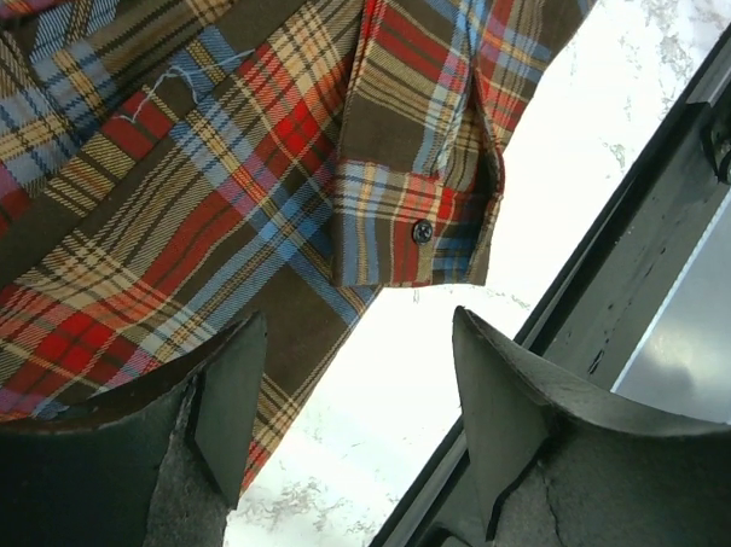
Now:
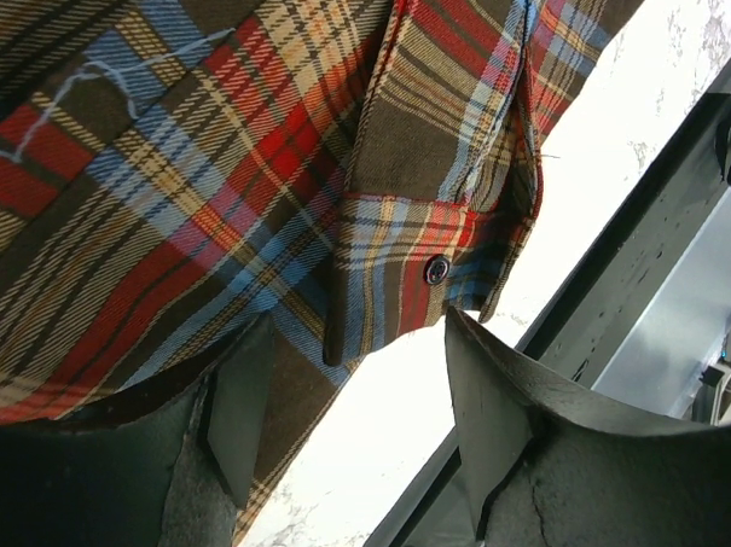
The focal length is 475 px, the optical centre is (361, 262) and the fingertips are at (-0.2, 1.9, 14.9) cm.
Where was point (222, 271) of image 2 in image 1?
[254, 219]
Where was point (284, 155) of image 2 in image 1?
[293, 137]
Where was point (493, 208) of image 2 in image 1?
[470, 189]
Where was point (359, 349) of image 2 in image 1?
[356, 277]
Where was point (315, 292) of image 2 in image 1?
[324, 244]
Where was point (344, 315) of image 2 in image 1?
[341, 247]
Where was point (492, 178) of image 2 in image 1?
[464, 163]
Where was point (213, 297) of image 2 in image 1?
[249, 240]
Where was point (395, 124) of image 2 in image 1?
[371, 113]
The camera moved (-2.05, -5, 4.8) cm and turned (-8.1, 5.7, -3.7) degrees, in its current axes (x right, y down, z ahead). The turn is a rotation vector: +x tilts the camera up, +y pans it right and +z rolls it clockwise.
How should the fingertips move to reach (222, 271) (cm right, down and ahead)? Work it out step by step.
Match in image 1: (254, 219)
Lens distortion: small
Corrected for the turn = (254, 219) rotated by (8.1, -5.7, 3.7) degrees = (205, 139)
Disparity in y = 139 − 271 = -132 px
Pixels from centre = 139 − 262 = -123 px
Depth = (focal length × move down − pixels from centre × move ahead) / disparity = (475 × (-5) − (-123) × 4.8) / (-132) = (-2375 − (-590.4)) / (-132) = -1784.6 / (-132) = 13.5 cm
Right of the camera = (x − centre x) × depth / focal length = (222 − 361) × 13.5 / 475 = -4.0 cm
Down from the camera = (y − centre y) × depth / focal length = (271 − 262) × 13.5 / 475 = 0.3 cm
Offset = (right, down, depth) − fingertips = (-4.0, 0.3, 13.5) − (-0.2, 1.9, 14.9) = (-3.8, -1.6, -1.4) cm
Is that point where the fingertips would close? no
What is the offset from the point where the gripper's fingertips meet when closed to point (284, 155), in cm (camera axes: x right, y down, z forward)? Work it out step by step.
Match in image 1: (293, 137)
Lens distortion: small
Corrected for the turn = (293, 137) rotated by (8.1, -5.7, 3.7) degrees = (250, 53)
Disparity in y = 53 − 155 = -102 px
Pixels from centre = 53 − 262 = -209 px
Depth = (focal length × move down − pixels from centre × move ahead) / disparity = (475 × (-5) − (-209) × 4.8) / (-102) = (-2375 − (-1003.2)) / (-102) = -1371.8 / (-102) = 13.4 cm
Right of the camera = (x − centre x) × depth / focal length = (284 − 361) × 13.4 / 475 = -2.2 cm
Down from the camera = (y − centre y) × depth / focal length = (155 − 262) × 13.4 / 475 = -3.0 cm
Offset = (right, down, depth) − fingertips = (-2.2, -3.0, 13.4) − (-0.2, 1.9, 14.9) = (-2.0, -4.9, -1.5) cm
Is that point where the fingertips would close? no
